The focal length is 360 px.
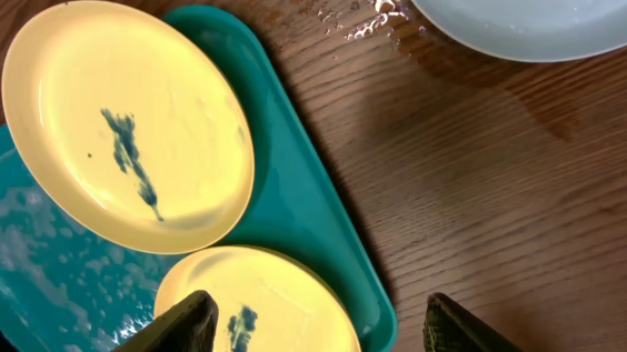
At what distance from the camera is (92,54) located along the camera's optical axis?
0.243 metres

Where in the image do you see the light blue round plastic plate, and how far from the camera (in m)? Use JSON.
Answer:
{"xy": [544, 13], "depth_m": 0.199}

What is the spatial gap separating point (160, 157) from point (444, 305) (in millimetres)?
243

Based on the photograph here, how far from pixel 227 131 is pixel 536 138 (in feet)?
0.659

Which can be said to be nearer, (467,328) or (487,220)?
(467,328)

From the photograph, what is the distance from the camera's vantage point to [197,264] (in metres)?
0.300

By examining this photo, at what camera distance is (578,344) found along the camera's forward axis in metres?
0.266

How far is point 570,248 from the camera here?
242mm

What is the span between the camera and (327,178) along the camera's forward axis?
9.88 inches

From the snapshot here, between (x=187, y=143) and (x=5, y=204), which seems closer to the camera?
(x=187, y=143)

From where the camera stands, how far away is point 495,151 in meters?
0.231

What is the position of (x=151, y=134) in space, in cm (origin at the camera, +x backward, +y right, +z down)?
(-26.5, -11.9, -3.0)

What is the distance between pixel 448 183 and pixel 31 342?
1.517 feet

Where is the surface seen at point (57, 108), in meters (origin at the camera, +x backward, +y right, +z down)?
(-0.263, -0.187, -0.050)

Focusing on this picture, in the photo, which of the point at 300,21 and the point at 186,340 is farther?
the point at 300,21

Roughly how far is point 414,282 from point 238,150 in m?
0.166

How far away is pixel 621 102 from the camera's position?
0.206 m

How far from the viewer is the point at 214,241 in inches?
10.78
